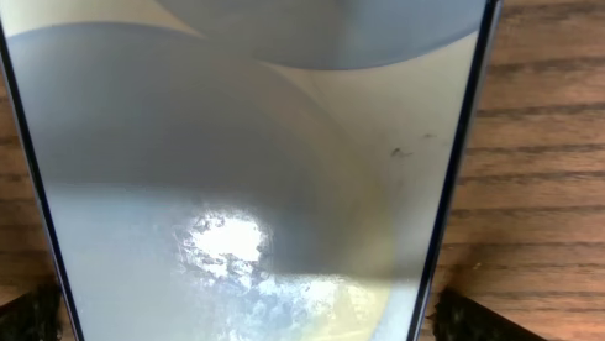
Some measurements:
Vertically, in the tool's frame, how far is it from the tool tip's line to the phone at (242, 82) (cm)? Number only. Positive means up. 6
